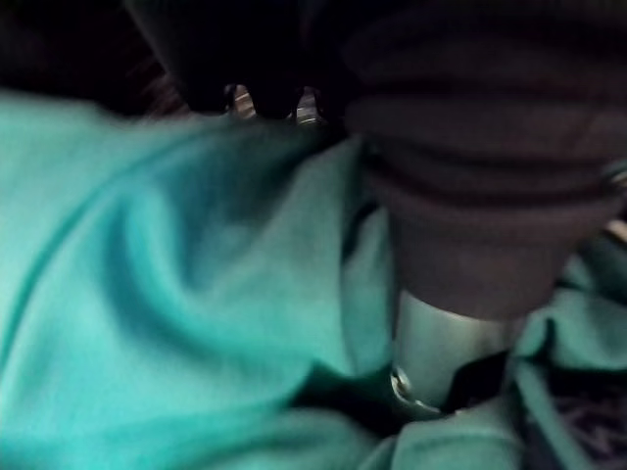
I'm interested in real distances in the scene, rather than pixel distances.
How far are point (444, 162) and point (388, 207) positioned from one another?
14 millimetres

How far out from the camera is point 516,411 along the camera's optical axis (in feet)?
0.222

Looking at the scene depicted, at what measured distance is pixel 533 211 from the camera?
0.171 ft

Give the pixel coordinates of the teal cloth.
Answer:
(166,294)

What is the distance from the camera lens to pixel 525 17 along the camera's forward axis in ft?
0.144

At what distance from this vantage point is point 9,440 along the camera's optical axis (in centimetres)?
6.7

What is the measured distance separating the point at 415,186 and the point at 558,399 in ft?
0.181

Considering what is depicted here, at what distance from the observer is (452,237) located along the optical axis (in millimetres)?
60

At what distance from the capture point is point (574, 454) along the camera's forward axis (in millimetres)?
68

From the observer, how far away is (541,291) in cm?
6.5

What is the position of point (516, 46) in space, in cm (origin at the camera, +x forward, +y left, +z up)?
(4.5, -2.9, 3.1)

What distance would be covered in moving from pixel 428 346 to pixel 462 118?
0.156 feet

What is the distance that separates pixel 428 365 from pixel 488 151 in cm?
4.7

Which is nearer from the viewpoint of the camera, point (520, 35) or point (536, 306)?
point (520, 35)

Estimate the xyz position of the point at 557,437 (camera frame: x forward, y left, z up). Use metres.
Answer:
(0.062, -0.049, -0.038)

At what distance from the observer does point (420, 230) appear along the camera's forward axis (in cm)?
6.3
